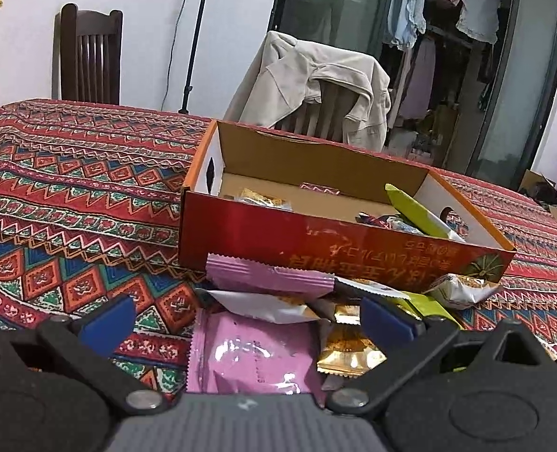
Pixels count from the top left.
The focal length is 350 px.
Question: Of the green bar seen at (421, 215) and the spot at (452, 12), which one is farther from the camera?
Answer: spot at (452, 12)

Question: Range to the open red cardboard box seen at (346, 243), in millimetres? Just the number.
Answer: 278

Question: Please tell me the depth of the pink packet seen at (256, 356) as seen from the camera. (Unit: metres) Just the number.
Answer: 0.195

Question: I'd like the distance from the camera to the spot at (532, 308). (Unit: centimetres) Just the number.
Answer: 35.2

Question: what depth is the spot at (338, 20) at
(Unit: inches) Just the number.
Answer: 74.6

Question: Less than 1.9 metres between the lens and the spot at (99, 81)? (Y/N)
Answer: Y

